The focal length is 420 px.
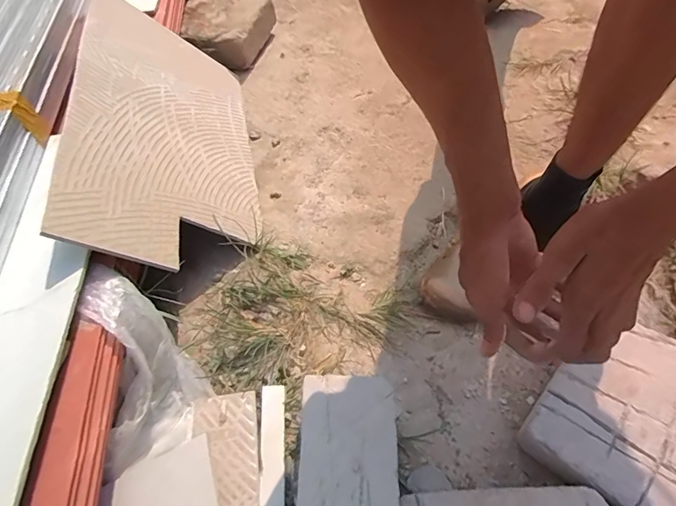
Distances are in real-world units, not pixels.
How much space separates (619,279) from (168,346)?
0.504 metres

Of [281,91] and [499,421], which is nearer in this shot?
[499,421]

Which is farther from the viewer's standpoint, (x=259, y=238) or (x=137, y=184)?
(x=259, y=238)

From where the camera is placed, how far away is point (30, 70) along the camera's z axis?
0.619 metres

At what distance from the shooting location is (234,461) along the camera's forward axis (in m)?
0.503

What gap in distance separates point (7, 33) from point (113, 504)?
0.750 meters

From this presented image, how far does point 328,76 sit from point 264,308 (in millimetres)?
584

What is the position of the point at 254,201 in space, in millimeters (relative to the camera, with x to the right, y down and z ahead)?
(-153, -94, 761)

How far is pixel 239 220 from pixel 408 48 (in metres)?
0.438

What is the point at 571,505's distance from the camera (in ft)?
1.402

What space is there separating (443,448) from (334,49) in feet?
2.981

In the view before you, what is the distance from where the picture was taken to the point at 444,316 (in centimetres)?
63.5

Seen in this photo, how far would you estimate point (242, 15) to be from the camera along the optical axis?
0.971 metres

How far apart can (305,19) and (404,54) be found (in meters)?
0.926

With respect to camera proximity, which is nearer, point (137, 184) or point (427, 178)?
point (137, 184)

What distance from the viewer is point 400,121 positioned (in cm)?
83.8

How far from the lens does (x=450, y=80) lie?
33.2 cm

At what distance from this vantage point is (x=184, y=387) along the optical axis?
550 mm

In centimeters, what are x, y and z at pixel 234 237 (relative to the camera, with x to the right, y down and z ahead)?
(-16.5, -2.4, 65.9)

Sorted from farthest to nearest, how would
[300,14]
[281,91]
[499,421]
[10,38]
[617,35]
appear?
[300,14] > [281,91] > [10,38] > [499,421] > [617,35]

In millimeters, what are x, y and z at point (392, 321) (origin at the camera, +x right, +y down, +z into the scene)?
(81, 104, 629)

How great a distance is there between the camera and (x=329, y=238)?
2.355 ft

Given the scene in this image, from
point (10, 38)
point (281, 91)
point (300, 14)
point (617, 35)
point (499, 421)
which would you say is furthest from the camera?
point (300, 14)
